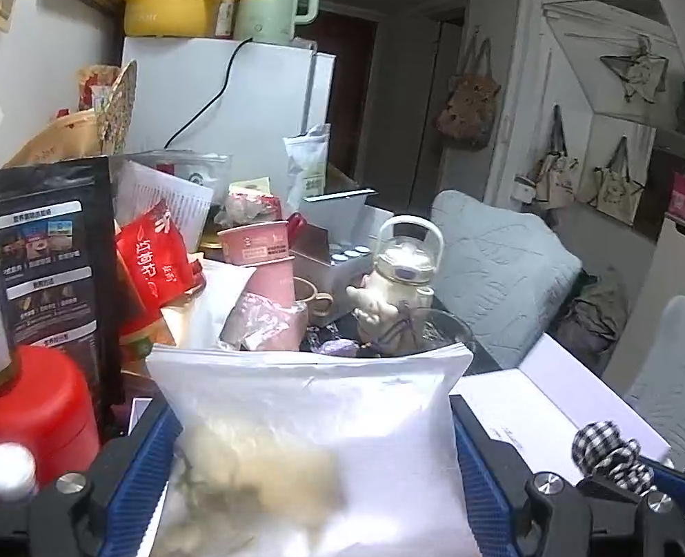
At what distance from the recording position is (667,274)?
4.577ft

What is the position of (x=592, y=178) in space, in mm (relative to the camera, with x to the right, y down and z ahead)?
(1487, -588, 2147)

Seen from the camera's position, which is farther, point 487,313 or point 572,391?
point 487,313

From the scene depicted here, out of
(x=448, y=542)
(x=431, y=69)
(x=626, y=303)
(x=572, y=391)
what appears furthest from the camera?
(x=431, y=69)

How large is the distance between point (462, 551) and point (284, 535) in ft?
0.143

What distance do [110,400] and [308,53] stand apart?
0.887 m

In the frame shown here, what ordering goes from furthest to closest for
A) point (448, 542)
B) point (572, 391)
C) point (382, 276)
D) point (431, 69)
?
point (431, 69) > point (382, 276) > point (572, 391) > point (448, 542)

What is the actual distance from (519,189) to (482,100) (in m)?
0.536

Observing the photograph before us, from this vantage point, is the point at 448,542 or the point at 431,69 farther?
the point at 431,69

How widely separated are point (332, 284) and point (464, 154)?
2000 millimetres

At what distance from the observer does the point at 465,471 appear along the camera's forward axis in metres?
0.092

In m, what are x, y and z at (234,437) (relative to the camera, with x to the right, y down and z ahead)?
(-0.027, 0.040, 0.099)

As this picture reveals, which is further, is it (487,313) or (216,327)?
(487,313)

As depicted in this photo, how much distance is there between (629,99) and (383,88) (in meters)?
2.213

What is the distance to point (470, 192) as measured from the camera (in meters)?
2.263

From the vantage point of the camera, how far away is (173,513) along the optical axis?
9.0 centimetres

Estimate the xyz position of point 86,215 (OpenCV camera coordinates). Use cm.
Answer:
(-20.5, -5.2, 29.4)

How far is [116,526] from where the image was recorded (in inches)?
2.42

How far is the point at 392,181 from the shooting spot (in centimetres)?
356.8

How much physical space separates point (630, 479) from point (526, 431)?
0.910ft

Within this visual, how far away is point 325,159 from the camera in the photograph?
78.2cm

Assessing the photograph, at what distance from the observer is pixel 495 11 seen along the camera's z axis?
1907 millimetres

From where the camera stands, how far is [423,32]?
3.007 metres
